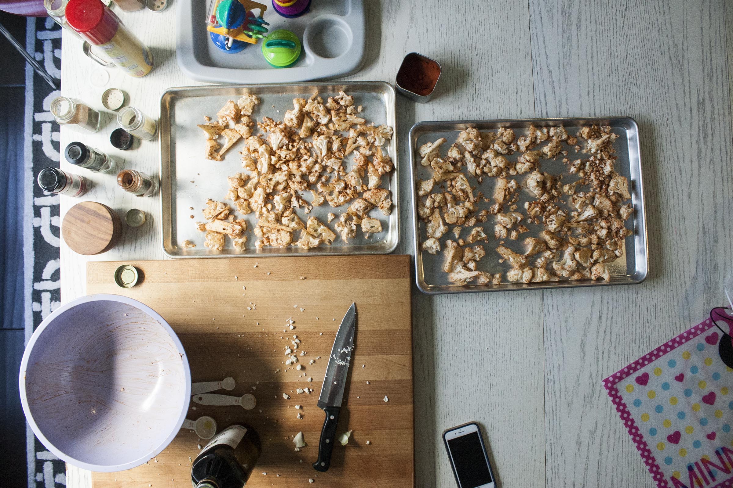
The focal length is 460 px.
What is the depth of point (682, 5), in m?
0.984
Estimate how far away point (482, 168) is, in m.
0.926
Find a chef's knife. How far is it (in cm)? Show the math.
Location: (335, 385)
Opposite edges: (319, 470), (352, 303)
Size in pixels = √((352 - 319)² + (470 - 303)²) = 170 px
Real size ≈ 31.9 cm
Distance from the camera = focal length · real size / size in pixels = 460 · 31.9 / 170 = 86.3 cm
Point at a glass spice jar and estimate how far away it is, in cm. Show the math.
Location: (75, 113)
Opposite edges: (50, 103), (98, 123)
Size in pixels = √((98 - 50)² + (123 - 103)²) = 52 px
Real size ≈ 9.7 cm
Distance from the camera = focal length · real size / size in pixels = 460 · 9.7 / 52 = 85.8 cm
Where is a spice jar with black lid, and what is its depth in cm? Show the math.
Location: (61, 182)
Opposite edges: (38, 176), (86, 188)
Size in pixels = √((86 - 38)² + (188 - 176)²) = 49 px
Real size ≈ 9.0 cm
Distance from the camera = focal length · real size / size in pixels = 460 · 9.0 / 49 = 84.5 cm
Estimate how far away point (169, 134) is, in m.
0.929
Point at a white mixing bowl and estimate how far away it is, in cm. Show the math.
Location: (105, 382)
Opposite edges: (87, 296), (122, 469)
Size in pixels = √((122 - 87)² + (469 - 296)²) = 177 px
Real size ≈ 29.9 cm
Distance from the camera = focal length · real size / size in pixels = 460 · 29.9 / 177 = 77.7 cm
